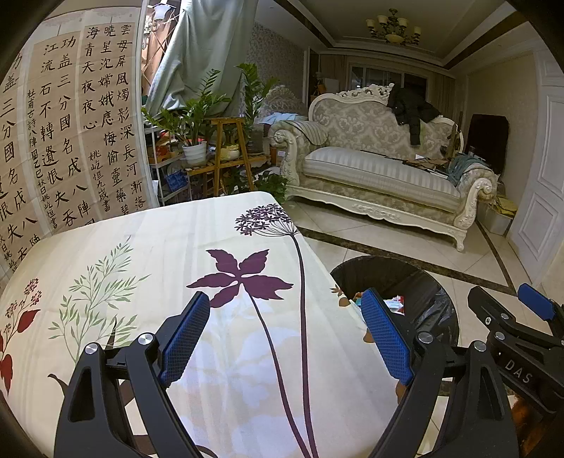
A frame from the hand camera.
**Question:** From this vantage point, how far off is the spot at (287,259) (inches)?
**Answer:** The camera is 12.5 inches from the spot at (287,259).

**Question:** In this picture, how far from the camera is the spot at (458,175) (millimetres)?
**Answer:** Around 1248 millimetres.

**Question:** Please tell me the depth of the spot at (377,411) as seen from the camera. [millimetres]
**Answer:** The camera is 137 millimetres from the spot at (377,411).

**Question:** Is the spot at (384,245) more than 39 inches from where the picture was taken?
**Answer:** Yes.

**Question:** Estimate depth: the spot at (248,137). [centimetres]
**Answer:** 129.1 centimetres from the camera.

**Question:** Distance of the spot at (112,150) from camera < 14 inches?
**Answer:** No.

